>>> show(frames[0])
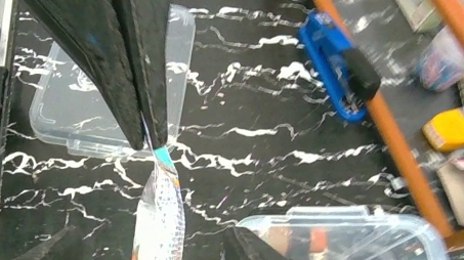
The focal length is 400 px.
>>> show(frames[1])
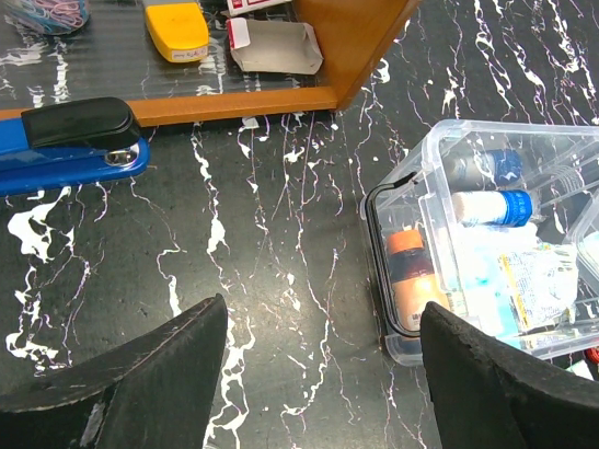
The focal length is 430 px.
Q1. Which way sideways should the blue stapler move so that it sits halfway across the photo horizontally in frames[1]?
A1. right

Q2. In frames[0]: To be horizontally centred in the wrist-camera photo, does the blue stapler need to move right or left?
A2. left

